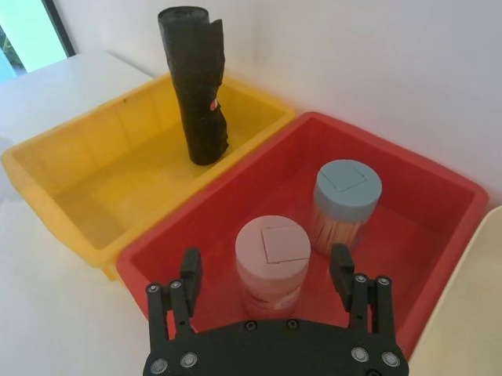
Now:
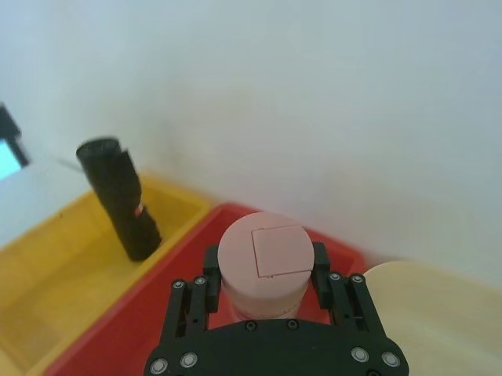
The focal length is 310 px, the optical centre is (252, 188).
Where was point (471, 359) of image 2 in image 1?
out of view
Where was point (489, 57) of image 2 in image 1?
out of view
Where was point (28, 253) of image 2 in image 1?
[89, 137]
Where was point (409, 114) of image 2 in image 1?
out of view
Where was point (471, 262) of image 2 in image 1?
out of view
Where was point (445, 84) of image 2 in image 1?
out of view
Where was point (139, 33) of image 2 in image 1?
out of view
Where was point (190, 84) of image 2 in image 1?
out of view
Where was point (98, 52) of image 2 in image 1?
out of view
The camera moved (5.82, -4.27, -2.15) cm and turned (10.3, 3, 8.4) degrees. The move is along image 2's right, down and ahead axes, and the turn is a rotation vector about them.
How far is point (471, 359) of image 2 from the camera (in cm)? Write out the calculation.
Same point in image 1: out of view, so can't triangulate
Depth ≈ 25.3 cm
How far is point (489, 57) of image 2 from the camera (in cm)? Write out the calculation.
Same point in image 1: out of view, so can't triangulate
Depth ≈ 17.3 cm
